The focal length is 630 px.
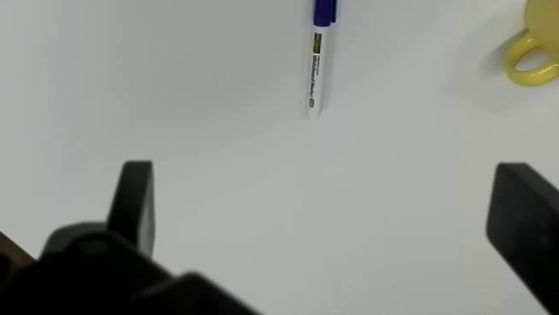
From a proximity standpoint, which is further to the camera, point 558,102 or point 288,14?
point 558,102

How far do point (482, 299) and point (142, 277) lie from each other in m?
0.728

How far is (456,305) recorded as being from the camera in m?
0.775

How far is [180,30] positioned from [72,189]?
219mm

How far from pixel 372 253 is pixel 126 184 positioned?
607mm

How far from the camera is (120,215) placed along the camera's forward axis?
0.418 ft

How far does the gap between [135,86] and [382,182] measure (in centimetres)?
27.2

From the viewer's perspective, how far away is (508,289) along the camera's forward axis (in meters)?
0.764

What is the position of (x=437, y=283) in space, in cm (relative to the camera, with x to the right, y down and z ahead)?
(17.7, 14.2, 75.4)

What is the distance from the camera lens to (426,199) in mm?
683

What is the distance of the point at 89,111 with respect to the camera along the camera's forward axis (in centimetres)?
60.0

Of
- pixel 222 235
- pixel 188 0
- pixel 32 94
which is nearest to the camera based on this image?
pixel 188 0

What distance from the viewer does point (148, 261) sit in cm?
11.1

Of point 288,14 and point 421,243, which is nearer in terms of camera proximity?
point 288,14

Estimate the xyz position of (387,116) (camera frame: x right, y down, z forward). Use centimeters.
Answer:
(10.3, -4.1, 62.3)

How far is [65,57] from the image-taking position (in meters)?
0.566

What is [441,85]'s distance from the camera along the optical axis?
23.89 inches
